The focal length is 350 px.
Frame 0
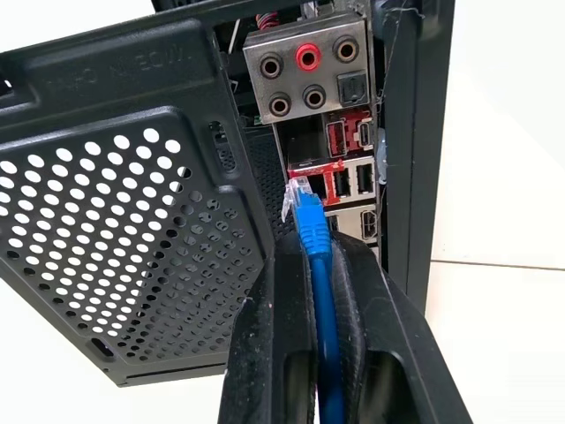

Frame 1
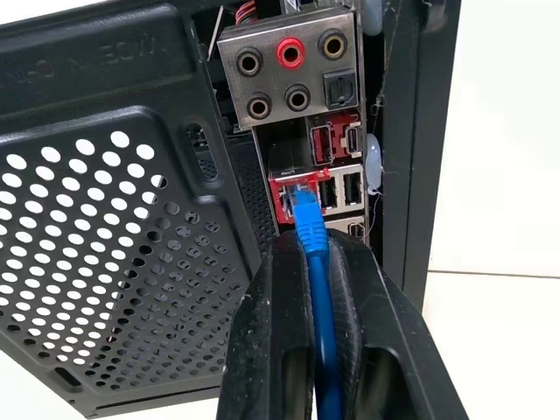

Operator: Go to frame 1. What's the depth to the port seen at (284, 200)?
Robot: 126 mm
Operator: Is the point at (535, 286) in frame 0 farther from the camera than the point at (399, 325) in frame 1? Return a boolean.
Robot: true
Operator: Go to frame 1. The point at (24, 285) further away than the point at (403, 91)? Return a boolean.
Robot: true
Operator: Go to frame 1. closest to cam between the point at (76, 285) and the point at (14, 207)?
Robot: the point at (14, 207)
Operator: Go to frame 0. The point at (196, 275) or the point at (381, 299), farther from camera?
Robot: the point at (196, 275)
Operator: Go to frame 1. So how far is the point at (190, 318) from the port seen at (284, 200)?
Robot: 72 mm
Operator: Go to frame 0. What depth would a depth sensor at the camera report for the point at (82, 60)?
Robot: 100 mm
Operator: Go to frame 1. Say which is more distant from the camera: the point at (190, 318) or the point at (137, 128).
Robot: the point at (190, 318)
